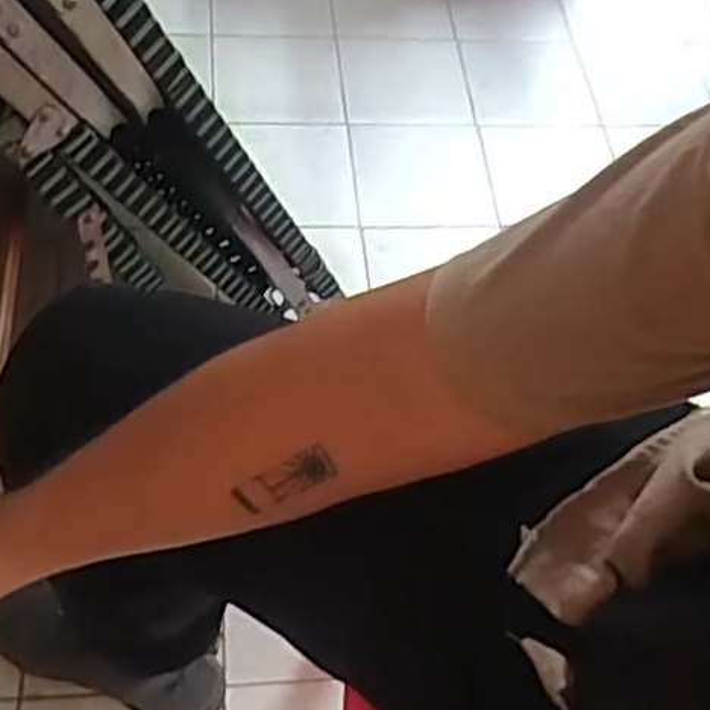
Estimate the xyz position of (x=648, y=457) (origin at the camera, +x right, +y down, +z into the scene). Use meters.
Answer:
(0.147, 0.051, 0.471)

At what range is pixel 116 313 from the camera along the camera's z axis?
0.546 metres

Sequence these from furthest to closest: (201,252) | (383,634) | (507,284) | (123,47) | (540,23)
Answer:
1. (540,23)
2. (201,252)
3. (123,47)
4. (383,634)
5. (507,284)

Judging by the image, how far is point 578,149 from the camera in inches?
54.73

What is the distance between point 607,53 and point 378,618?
123.8 centimetres

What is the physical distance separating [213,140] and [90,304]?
0.256 metres

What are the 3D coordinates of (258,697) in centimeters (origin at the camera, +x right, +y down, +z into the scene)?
(-9.5, 33.7, 91.8)

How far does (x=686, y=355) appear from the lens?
33.2cm

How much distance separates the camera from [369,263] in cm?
123.0

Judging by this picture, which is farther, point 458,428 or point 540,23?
point 540,23

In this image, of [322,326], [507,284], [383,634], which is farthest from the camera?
[383,634]

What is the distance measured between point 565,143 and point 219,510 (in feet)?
3.596

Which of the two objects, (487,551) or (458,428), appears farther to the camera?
(487,551)

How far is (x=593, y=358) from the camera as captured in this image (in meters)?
0.333

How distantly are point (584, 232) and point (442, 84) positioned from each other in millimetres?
1134

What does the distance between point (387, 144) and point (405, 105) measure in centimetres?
7.8

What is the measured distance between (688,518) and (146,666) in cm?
46.6

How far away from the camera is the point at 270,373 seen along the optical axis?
393mm

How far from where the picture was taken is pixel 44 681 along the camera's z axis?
91.2 cm

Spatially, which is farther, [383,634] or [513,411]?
[383,634]

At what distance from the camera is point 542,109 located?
142.4 centimetres

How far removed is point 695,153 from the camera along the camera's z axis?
0.311 metres

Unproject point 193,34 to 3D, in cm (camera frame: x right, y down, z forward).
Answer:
(-25.1, -49.9, 142.4)
